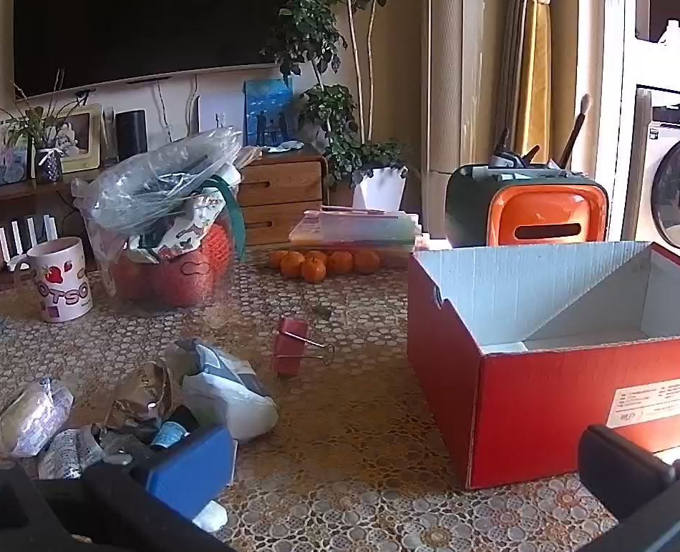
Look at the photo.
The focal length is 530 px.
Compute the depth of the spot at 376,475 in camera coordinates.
0.368 m.
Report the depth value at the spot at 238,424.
0.393 m.
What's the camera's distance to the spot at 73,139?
1.996 m.
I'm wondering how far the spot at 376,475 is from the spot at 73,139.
2.121 m.
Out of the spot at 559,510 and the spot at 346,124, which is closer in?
The spot at 559,510.
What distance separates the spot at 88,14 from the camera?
1.789 m.
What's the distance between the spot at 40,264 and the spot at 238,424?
0.406 m.
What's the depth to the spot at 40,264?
0.617 m.
